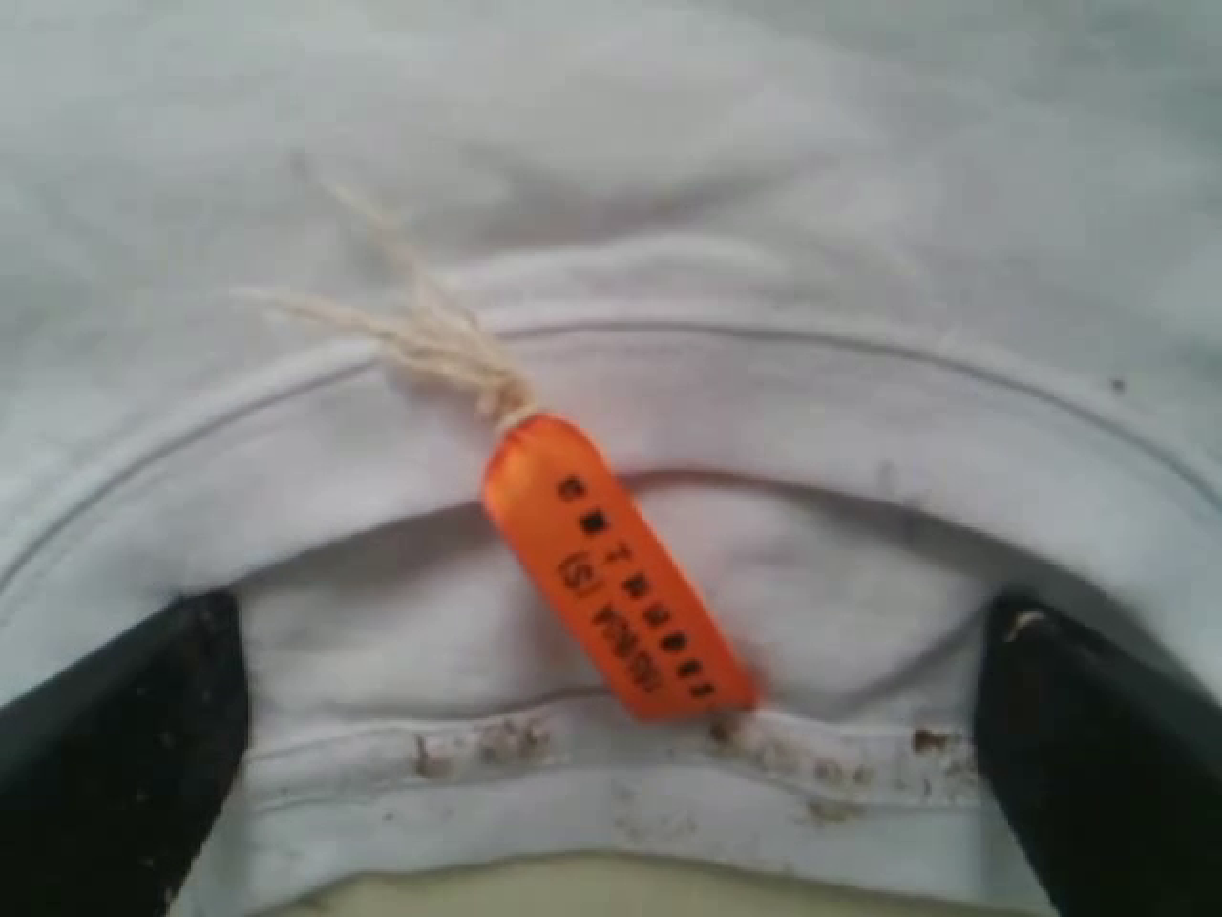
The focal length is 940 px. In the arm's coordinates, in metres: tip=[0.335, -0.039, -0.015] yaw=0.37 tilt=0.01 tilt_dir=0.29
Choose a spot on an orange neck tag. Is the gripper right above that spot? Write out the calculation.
Orange neck tag: pixel (611, 575)
Spot straight below the gripper: (620, 666)
Offset right in the picture ~ -0.002 m
Offset up in the picture ~ 0.021 m
Picture right, in the arm's axes = (cos(yaw), sin(yaw)) = (cos(0.37), sin(0.37)) = (0.932, 0.362)
Picture up, in the arm's axes = (-sin(yaw), cos(yaw)) = (-0.362, 0.932)
Move = offset right * picture right + offset up * picture up = -0.002 * (0.932, 0.362) + 0.021 * (-0.362, 0.932) = (-0.009, 0.019) m
Goal = tip + move = (0.335, -0.039) + (-0.009, 0.019) = (0.326, -0.020) m
Length of the move = sqrt((-0.009)**2 + 0.019**2) = 0.021 m
Lined up (within 0.02 m)? 0.021 >= 0.02, so no
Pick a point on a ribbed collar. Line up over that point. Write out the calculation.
Ribbed collar: pixel (764, 392)
Spot straight below the gripper: (620, 666)
Offset right in the picture ~ 0.016 m
Offset up in the picture ~ 0.037 m
Picture right, in the arm's axes = (cos(yaw), sin(yaw)) = (cos(0.37), sin(0.37)) = (0.932, 0.362)
Picture up, in the arm's axes = (-sin(yaw), cos(yaw)) = (-0.362, 0.932)
Move = offset right * picture right + offset up * picture up = 0.016 * (0.932, 0.362) + 0.037 * (-0.362, 0.932) = (0.002, 0.040) m
Goal = tip + move = (0.335, -0.039) + (0.002, 0.040) = (0.337, 0.001) m
Length of the move = sqrt(0.002**2 + 0.040**2) = 0.040 m
Lined up before moving (within 0.02 m)? 0.040 >= 0.02, so no
